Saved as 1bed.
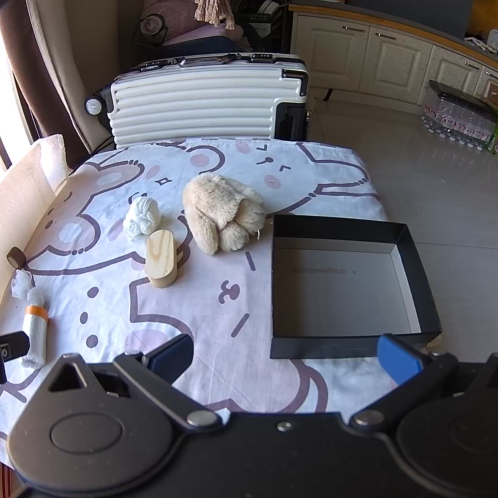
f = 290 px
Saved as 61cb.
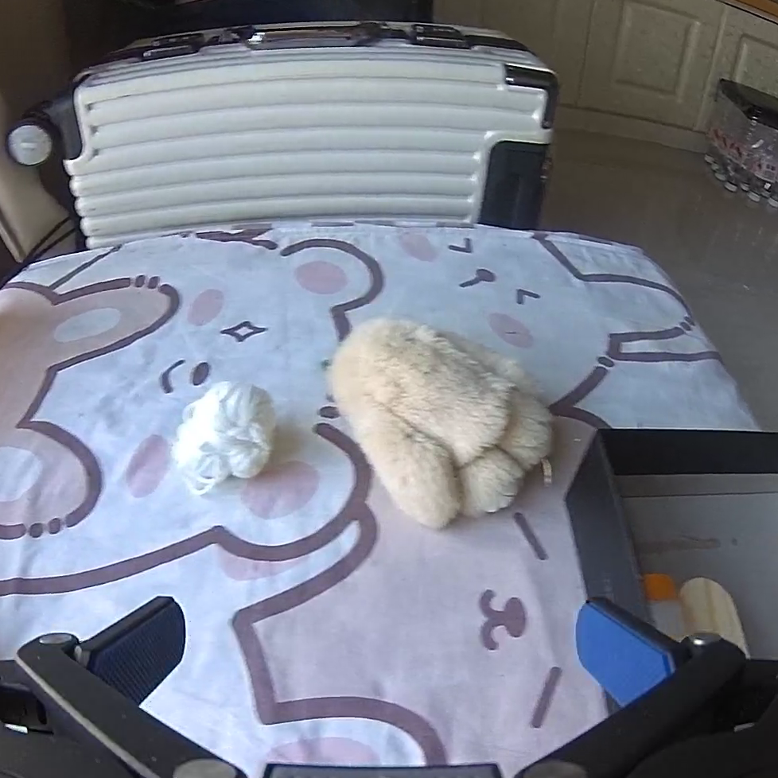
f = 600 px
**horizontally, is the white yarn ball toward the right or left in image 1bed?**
Left.

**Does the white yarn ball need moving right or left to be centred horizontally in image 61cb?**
Right.

